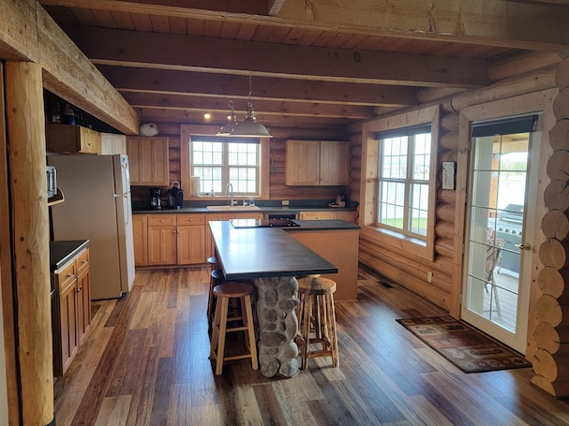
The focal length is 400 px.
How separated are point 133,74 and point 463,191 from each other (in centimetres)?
336

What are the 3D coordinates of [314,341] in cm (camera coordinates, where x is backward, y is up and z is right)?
(-316, -101, 23)

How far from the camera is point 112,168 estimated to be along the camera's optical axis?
433 cm

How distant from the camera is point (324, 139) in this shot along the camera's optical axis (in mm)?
6971

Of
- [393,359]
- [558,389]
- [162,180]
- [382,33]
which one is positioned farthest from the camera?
[162,180]

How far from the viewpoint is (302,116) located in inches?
248

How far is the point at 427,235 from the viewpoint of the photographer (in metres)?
4.59

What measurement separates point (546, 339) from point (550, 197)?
37.6 inches

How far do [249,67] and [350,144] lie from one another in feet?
13.3

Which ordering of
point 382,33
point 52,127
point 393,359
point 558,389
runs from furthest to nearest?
1. point 52,127
2. point 393,359
3. point 558,389
4. point 382,33

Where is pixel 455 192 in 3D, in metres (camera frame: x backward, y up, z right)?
(-4.16, 0.21, 1.75)

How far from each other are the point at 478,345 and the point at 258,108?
3749mm

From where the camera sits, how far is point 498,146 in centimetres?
355

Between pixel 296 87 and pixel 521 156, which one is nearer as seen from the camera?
pixel 521 156

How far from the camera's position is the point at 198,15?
6.59ft

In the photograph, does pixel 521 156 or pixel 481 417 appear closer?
pixel 481 417

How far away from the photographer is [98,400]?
2601 mm

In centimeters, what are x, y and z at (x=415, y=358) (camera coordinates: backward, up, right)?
(-322, -116, 104)

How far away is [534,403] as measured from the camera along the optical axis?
263 cm

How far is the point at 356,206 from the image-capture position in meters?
6.57

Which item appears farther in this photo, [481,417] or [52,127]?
[52,127]

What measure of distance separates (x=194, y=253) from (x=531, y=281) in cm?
437

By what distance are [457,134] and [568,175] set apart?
169 centimetres
